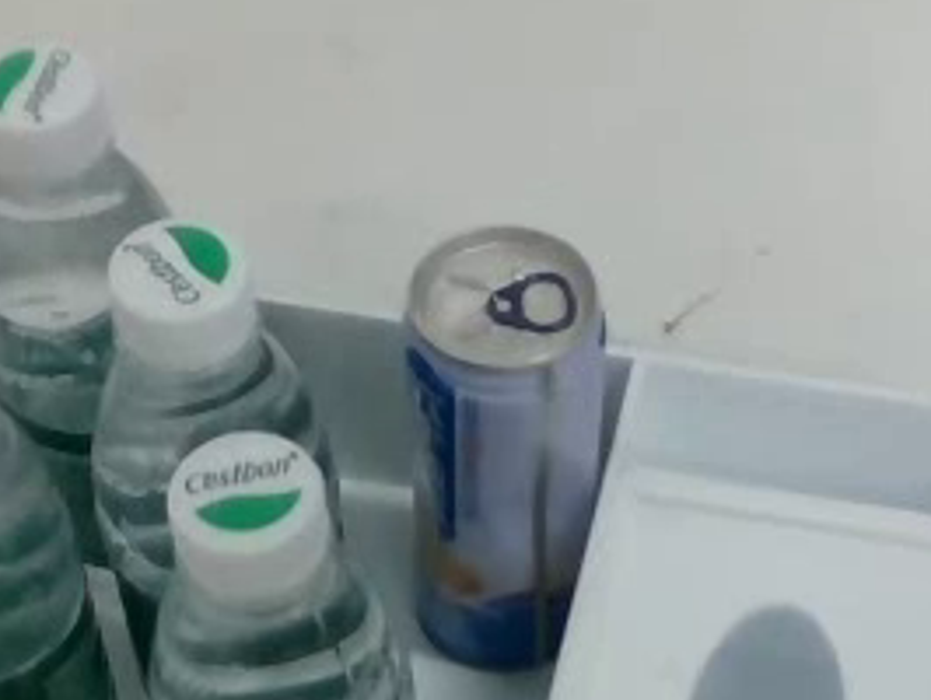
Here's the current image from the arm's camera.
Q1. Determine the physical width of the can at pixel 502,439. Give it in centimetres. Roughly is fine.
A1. 5 cm wide.

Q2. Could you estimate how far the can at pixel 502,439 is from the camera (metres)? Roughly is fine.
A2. Somewhere near 0.53 m.

